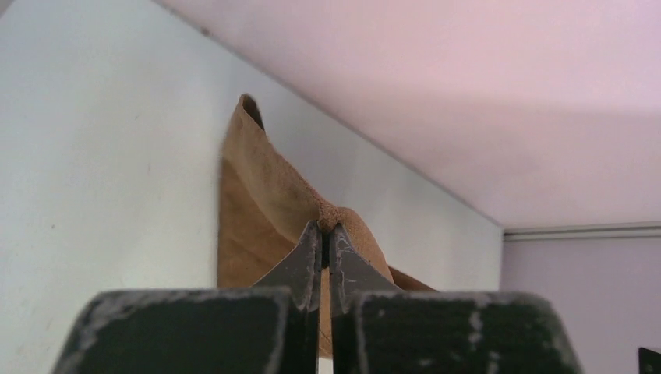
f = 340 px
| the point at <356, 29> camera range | 0.459 m |
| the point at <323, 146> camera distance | 0.639 m |
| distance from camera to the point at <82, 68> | 0.426 m |
